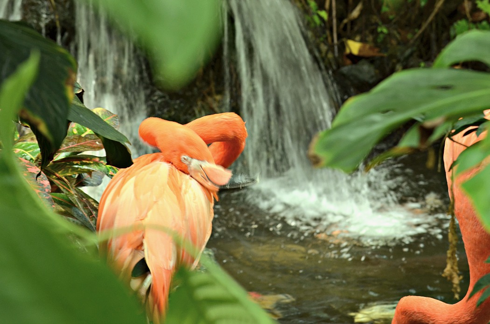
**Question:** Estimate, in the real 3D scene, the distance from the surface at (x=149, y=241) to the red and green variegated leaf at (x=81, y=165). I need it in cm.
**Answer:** 30.9 cm.

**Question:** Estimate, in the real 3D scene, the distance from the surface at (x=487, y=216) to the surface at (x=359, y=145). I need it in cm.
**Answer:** 17.7 cm.

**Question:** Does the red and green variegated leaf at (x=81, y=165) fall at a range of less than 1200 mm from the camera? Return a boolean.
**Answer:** False

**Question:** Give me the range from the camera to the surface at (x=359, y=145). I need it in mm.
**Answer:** 939 mm.

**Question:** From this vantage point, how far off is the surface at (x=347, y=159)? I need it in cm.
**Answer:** 93.5 cm.

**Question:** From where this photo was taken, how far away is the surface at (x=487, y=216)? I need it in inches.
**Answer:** 35.4 in.

